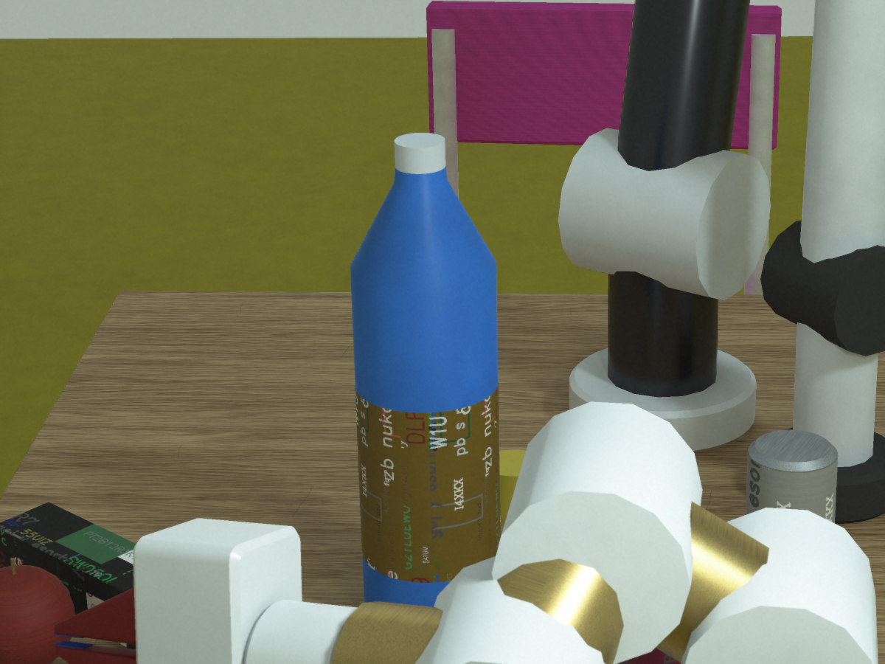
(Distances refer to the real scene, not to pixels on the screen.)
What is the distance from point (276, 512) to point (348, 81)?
3.953m

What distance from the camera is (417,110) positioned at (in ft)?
17.069

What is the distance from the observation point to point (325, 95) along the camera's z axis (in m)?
5.333

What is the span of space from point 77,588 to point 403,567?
20.9 centimetres

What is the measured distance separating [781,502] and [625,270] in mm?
340

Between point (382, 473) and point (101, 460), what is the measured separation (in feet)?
1.170

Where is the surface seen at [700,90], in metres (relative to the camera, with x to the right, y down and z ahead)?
(0.182, -0.170, 1.569)

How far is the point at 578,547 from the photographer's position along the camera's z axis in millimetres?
945

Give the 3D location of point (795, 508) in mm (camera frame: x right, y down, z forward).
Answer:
(208, 104, 1314)

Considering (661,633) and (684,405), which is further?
(684,405)

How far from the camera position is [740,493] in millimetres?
1568

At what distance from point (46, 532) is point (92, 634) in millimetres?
417

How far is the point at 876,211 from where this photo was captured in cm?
146.0

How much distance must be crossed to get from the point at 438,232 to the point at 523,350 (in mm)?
519

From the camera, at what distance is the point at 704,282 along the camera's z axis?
1.576 metres

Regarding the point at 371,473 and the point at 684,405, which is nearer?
the point at 371,473

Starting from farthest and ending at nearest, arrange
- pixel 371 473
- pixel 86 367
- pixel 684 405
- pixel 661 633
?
pixel 86 367
pixel 684 405
pixel 371 473
pixel 661 633

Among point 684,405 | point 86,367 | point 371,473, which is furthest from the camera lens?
point 86,367

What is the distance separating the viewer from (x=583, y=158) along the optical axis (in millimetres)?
1614

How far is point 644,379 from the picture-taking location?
5.373 ft

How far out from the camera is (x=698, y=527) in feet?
3.189

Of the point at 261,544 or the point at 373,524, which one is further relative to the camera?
the point at 373,524

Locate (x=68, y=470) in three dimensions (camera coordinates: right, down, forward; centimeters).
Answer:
(-27.2, 10.1, 162.9)
